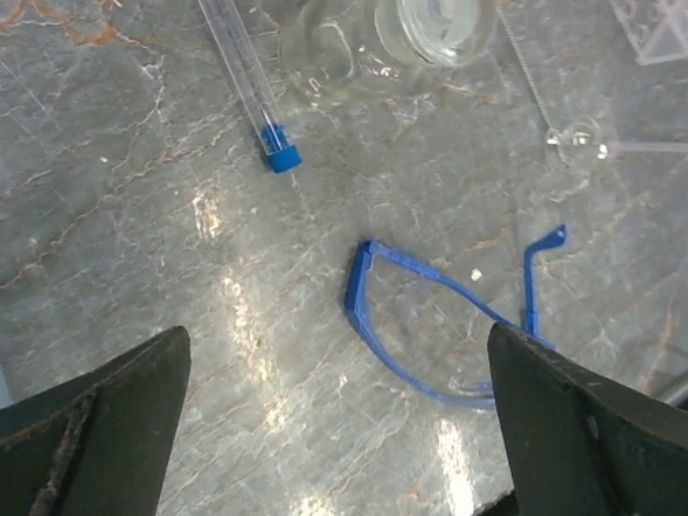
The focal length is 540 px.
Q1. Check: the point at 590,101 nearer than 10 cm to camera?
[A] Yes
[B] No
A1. B

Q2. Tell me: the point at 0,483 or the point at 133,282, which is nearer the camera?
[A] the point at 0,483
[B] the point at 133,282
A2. A

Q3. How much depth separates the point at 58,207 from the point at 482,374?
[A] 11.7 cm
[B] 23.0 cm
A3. A

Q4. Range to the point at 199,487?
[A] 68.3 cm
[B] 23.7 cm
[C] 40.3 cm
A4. B

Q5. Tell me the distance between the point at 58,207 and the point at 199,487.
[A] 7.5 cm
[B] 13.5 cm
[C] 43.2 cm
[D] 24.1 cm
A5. B

